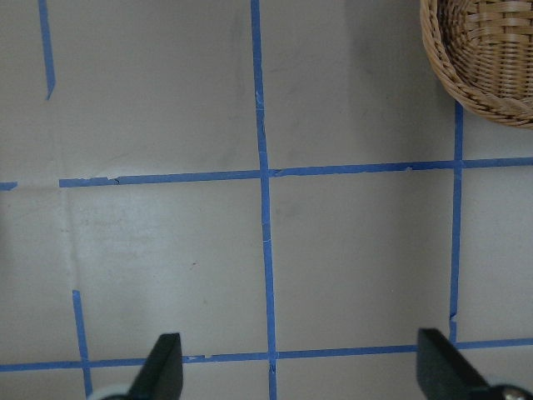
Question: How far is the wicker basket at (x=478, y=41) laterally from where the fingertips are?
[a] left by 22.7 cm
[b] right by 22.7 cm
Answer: [b] right by 22.7 cm

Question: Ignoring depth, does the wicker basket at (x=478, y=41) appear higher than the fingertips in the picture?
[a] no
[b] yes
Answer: [b] yes

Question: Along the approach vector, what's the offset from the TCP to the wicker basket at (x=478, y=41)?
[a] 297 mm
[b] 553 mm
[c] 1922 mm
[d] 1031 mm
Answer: [a] 297 mm

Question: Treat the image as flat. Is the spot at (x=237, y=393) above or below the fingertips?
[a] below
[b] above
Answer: [a] below

